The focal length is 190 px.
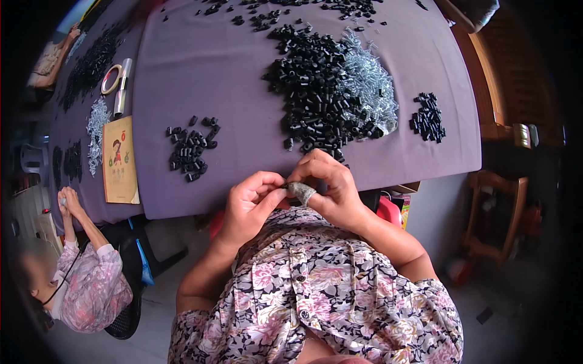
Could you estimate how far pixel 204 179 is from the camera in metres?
0.303

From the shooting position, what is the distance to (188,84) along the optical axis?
268mm

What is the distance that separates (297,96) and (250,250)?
0.952ft

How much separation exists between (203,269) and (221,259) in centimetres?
4.8

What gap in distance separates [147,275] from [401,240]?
886 mm

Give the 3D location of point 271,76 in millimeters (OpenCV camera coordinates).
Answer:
(-30, -198, 273)

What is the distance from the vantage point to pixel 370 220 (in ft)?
0.864

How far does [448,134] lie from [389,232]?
0.990 ft

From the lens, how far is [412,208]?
1.048 metres

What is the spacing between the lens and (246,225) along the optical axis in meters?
0.247

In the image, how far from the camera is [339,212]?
0.239 m

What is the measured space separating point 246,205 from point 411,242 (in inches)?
12.08

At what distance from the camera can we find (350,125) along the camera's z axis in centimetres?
28.4

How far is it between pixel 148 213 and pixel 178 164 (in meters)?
0.137

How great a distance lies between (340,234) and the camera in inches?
12.49

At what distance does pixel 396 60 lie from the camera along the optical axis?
10.76 inches

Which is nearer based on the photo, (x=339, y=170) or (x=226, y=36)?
(x=339, y=170)

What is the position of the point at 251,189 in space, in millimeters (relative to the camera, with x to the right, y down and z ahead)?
(-52, -4, 251)

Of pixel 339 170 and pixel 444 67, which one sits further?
pixel 444 67

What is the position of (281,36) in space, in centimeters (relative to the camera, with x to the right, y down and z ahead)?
(-1.5, -28.8, 25.5)
